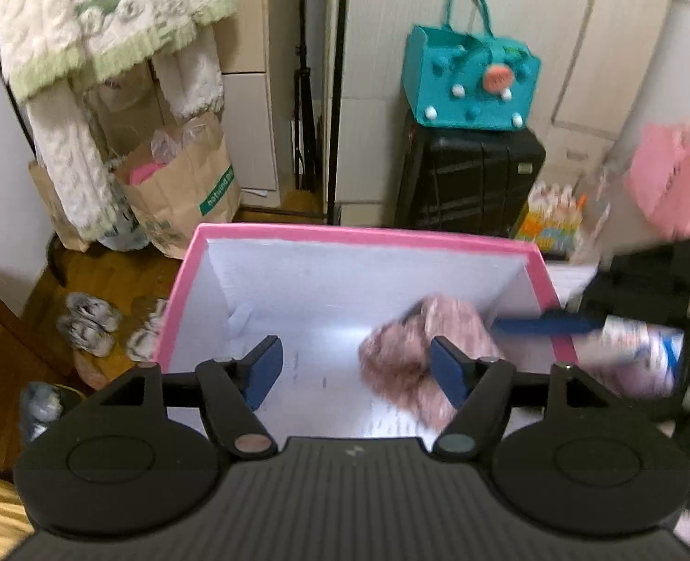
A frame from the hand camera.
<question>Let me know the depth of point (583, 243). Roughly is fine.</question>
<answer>around 110cm</answer>
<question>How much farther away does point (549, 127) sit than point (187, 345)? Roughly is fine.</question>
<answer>around 72cm</answer>
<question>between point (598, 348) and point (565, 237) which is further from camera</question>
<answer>point (565, 237)</answer>
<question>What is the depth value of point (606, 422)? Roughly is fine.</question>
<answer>around 6cm</answer>
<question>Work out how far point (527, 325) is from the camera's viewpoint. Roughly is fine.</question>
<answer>around 16cm</answer>
